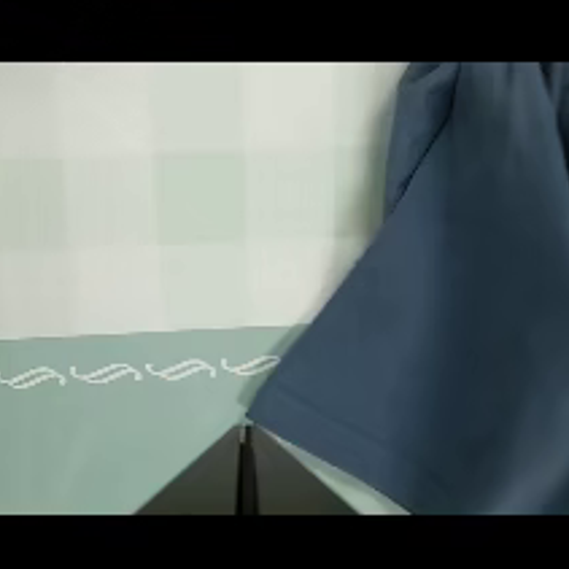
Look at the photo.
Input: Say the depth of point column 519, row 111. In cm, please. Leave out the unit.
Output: 28.1
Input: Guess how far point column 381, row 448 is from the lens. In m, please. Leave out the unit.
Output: 0.317
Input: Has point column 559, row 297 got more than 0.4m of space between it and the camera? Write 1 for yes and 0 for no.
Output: 0
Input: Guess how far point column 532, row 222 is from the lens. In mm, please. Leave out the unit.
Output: 282
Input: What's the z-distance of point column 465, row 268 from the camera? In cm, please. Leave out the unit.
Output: 30.2
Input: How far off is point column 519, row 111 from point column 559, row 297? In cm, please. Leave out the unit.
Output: 8.2
